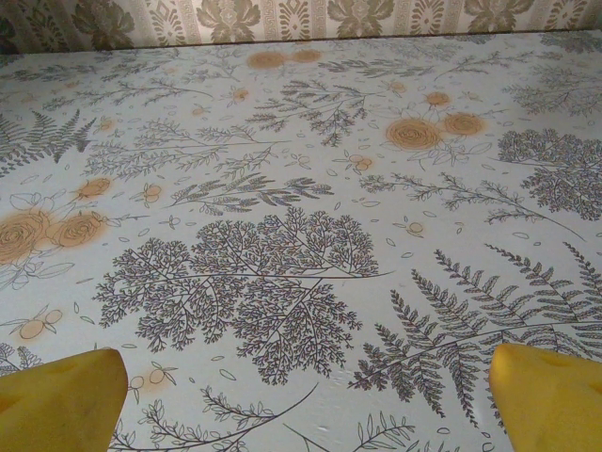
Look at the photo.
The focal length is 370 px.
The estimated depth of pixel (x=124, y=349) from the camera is 17.9 centimeters.
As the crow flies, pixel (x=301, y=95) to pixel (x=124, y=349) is 24.3 centimeters.
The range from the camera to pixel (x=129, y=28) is 40.9 centimeters.
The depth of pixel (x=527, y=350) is 8.1 centimeters.
